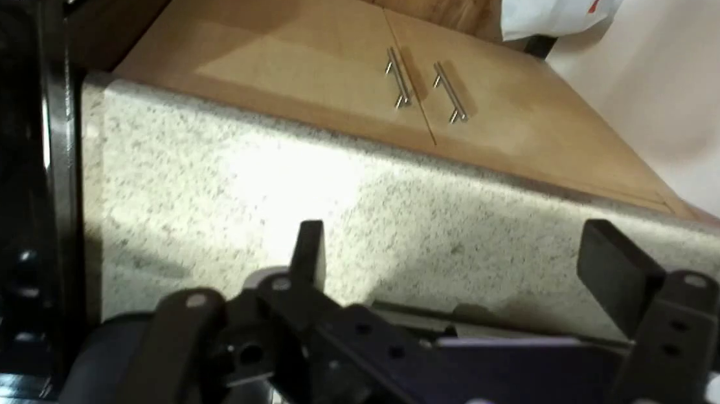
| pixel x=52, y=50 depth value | 40.3 centimeters |
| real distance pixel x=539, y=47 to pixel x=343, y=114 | 82.6 centimeters |
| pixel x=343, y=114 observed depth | 62.0 centimeters |
